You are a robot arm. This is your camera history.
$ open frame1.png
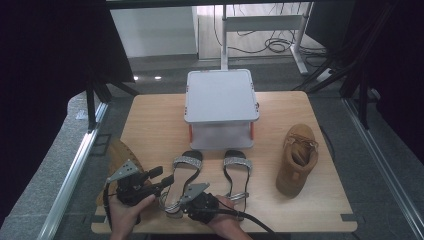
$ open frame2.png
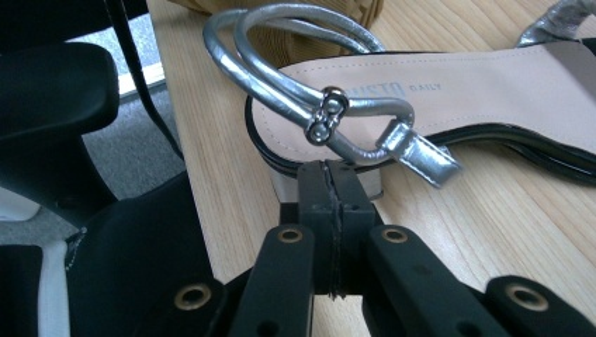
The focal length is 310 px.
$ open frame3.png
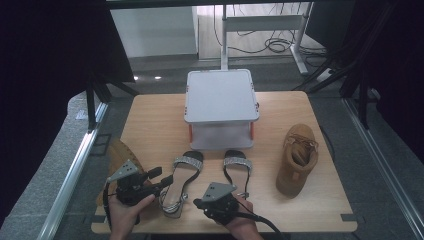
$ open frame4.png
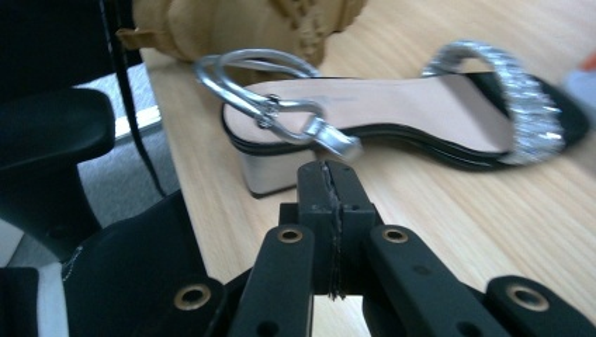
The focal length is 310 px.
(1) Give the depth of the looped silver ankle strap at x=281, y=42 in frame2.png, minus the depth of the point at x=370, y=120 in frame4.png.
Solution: -4.1 centimeters
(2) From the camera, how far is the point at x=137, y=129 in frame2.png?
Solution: ~96.0 centimeters
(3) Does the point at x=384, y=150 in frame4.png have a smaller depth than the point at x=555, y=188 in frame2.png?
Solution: no
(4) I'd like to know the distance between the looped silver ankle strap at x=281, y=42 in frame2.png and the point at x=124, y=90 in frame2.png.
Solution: ~105.0 centimeters
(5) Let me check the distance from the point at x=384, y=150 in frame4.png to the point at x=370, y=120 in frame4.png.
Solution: ~4.2 centimeters
